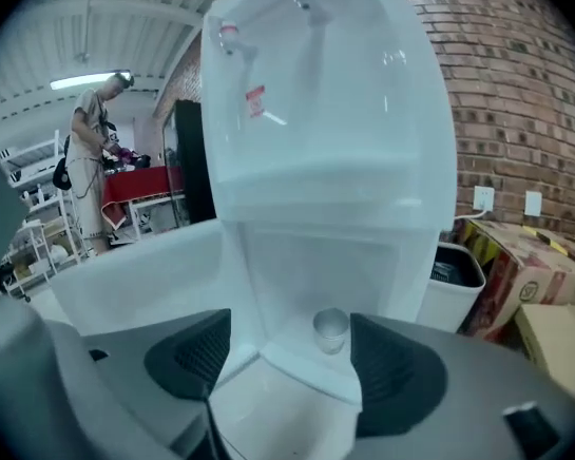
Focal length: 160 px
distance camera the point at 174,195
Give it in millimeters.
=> 905 millimeters
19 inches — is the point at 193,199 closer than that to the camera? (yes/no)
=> no
